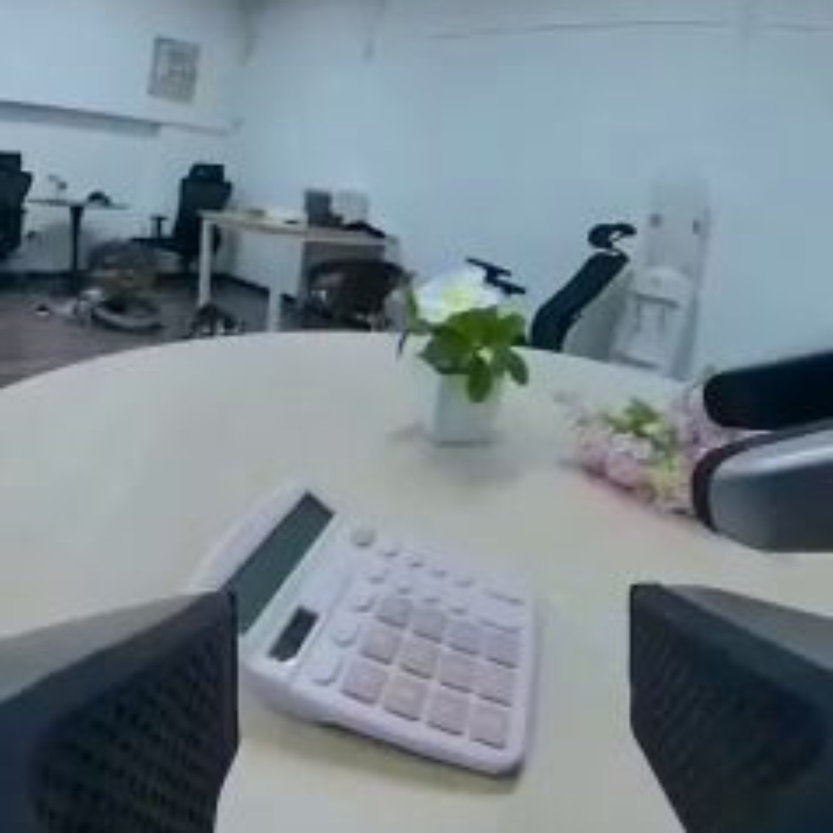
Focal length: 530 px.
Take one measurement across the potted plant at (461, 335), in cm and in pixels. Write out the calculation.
True size: about 15.0 cm
Edges: (445, 277), (491, 435)
Size in the image = sqrt((491 - 445)^2 + (435 - 277)^2) = 165 px
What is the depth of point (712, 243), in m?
2.587
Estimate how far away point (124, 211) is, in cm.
456.3
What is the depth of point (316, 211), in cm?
386.0
